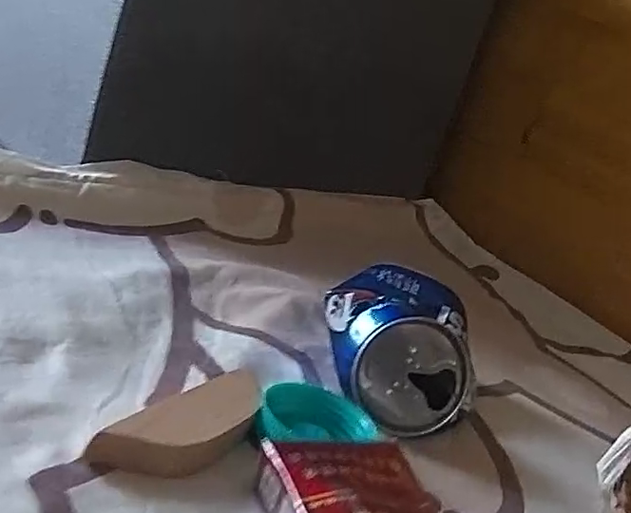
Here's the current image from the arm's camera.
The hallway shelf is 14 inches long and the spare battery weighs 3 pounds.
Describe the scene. A crumpled blue drink can, a teal round lid, a tan piece with a curved edge and a red packet sit close together on a pale cloth with dark curving lines. Behind them are a dark grey panel, a pale panel at the left and a brown wooden surface at the right.
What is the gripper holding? The gripper doesn't appear to be holding anything in view.
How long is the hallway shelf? The hallway shelf is 14 inches long.
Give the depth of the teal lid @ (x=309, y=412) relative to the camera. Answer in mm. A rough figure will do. 297 millimetres
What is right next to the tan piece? The teal round lid
